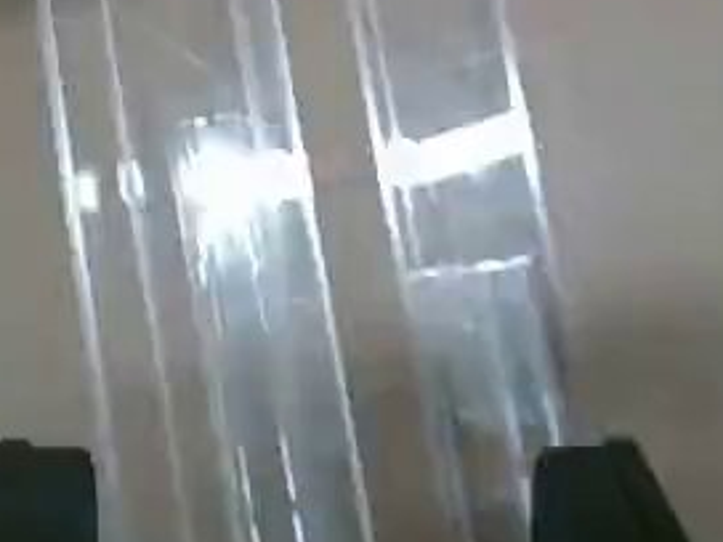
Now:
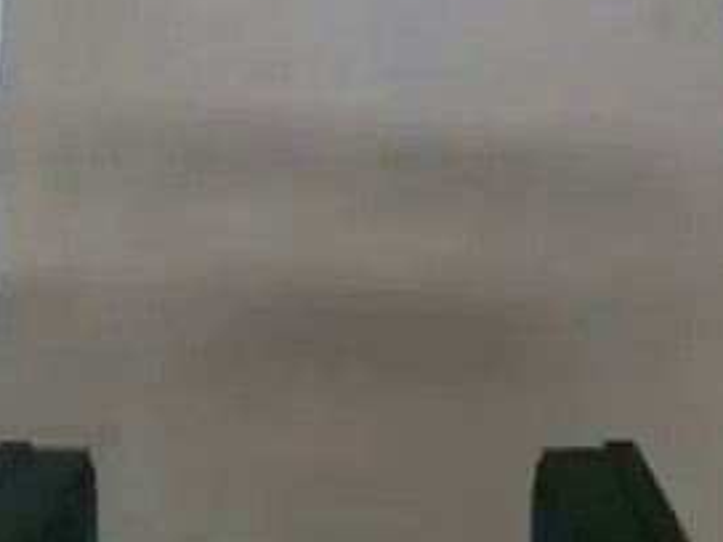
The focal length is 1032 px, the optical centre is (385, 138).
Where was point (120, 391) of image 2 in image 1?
out of view
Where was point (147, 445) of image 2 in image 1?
out of view
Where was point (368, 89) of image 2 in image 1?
out of view
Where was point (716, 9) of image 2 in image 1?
out of view
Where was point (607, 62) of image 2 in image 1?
out of view
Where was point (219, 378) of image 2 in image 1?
out of view
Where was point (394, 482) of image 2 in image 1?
out of view
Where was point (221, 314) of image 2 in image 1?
out of view
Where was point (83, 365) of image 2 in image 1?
out of view
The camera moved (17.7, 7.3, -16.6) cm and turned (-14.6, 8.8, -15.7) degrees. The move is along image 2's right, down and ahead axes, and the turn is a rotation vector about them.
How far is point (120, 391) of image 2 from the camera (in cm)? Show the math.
Same point in image 1: out of view, so can't triangulate
Estimated depth ≈ 50.4 cm
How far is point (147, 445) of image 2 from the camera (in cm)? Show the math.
Same point in image 1: out of view, so can't triangulate
Estimated depth ≈ 50.7 cm
